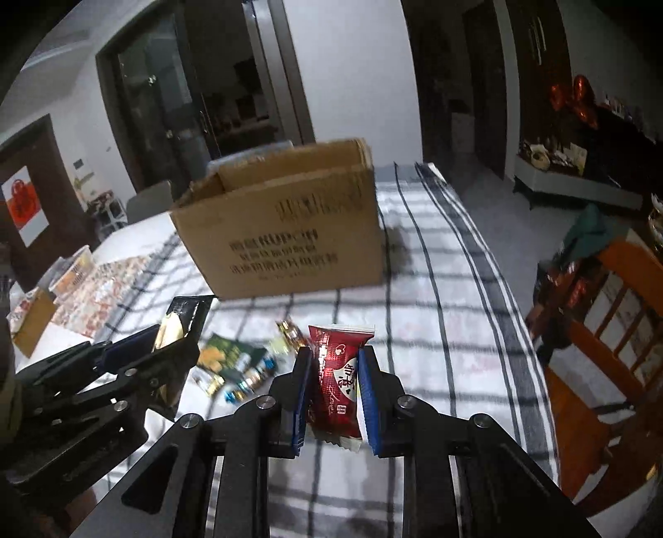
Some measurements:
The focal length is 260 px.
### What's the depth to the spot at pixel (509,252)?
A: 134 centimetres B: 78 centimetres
A

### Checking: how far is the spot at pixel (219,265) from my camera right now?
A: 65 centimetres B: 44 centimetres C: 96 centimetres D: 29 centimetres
D

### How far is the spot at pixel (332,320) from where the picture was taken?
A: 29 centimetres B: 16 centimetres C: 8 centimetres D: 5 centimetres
A

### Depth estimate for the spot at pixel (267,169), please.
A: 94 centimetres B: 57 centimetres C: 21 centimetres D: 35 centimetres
D

